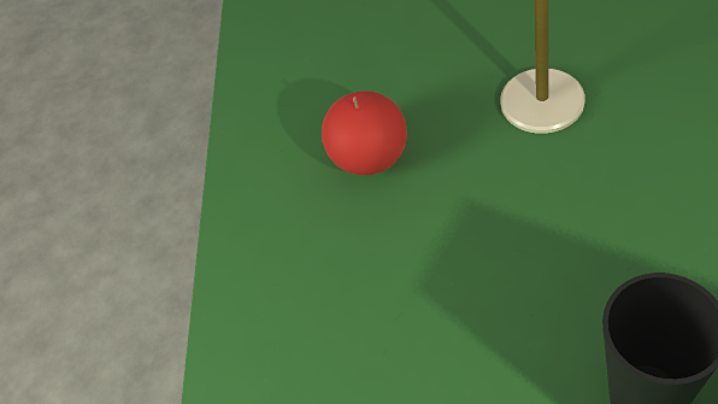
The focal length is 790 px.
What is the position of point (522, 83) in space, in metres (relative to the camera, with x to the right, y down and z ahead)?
(0.142, -0.103, 0.680)

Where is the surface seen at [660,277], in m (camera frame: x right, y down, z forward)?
(0.174, 0.044, 0.445)

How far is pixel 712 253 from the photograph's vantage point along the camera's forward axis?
0.560 m

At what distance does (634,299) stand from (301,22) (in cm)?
46.4

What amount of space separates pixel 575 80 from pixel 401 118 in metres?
0.161

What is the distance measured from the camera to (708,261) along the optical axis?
55.8 cm

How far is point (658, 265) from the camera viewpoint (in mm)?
564

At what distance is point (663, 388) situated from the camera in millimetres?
417

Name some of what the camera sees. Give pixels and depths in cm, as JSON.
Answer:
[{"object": "cup", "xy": [660, 345], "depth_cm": 49.6}]

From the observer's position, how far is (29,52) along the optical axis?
1.970 meters

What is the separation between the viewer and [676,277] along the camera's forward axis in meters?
0.442

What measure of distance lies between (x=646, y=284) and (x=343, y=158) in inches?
10.44

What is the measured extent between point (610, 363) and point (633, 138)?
9.86 inches

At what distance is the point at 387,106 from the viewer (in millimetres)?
627

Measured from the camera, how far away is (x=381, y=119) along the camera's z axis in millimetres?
618
